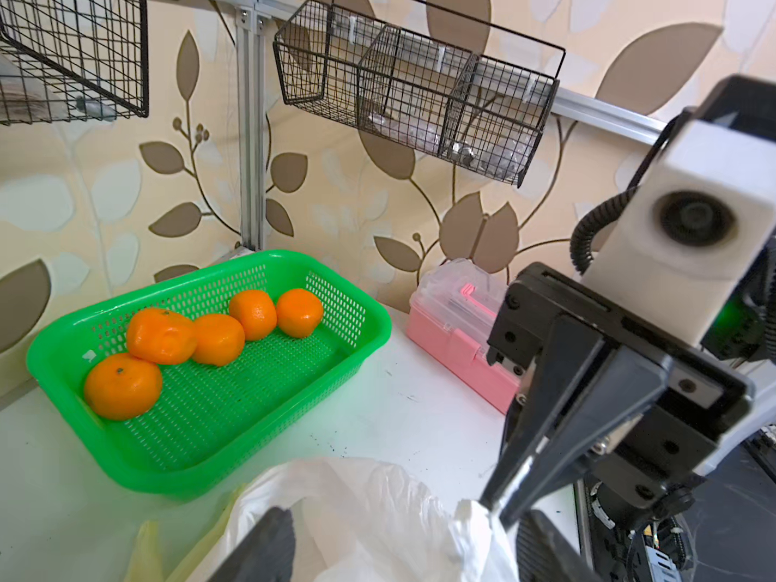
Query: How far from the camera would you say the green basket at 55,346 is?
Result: About 39.5 centimetres from the camera.
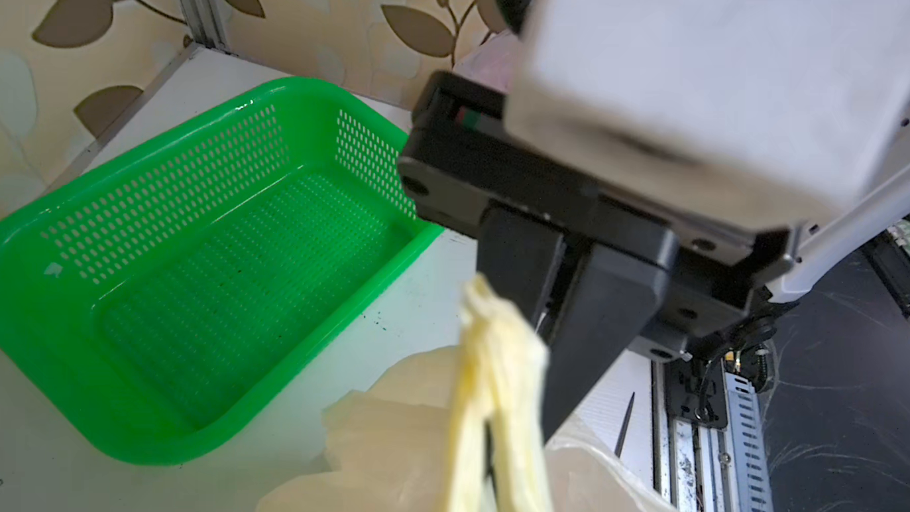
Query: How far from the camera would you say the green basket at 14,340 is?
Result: About 33.1 centimetres from the camera.
